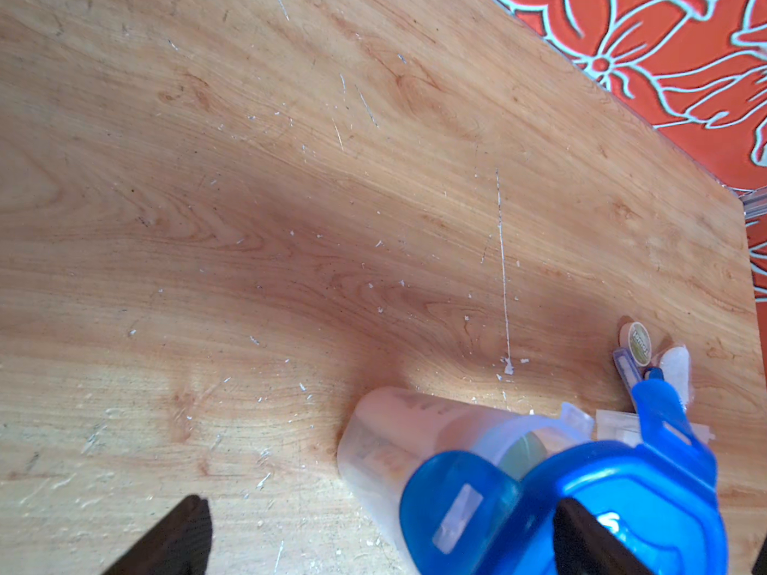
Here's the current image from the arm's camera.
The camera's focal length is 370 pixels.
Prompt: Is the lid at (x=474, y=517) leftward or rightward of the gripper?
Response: Compared with the jaws, the lid at (x=474, y=517) is off to the right.

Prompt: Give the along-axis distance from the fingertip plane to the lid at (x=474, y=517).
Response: The axial distance from the jaws to the lid at (x=474, y=517) is 11mm.

